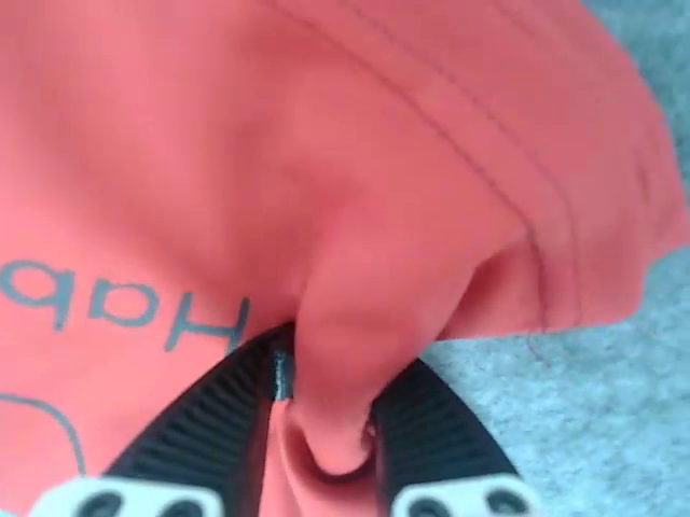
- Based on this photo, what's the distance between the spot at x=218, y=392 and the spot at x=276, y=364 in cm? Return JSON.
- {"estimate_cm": 1.9}
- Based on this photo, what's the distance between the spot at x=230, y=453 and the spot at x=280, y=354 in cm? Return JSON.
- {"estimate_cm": 3.4}
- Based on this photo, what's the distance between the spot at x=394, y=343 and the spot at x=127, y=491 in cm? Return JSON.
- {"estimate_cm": 5.8}
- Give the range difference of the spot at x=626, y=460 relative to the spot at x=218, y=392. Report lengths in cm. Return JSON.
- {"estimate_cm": 4.9}
